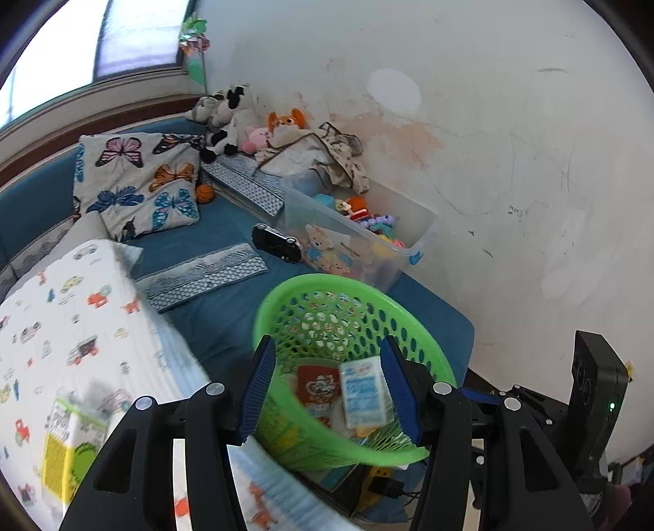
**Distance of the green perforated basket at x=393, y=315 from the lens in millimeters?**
381 mm

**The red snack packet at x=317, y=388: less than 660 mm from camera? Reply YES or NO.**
YES

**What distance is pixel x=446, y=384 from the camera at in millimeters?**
74 mm

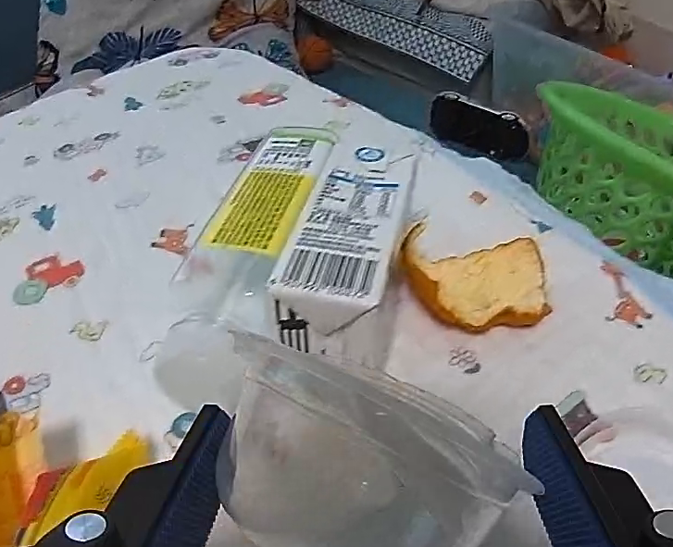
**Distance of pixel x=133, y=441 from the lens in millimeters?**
202 mm

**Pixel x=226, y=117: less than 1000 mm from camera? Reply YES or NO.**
YES

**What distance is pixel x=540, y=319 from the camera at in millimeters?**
264 mm

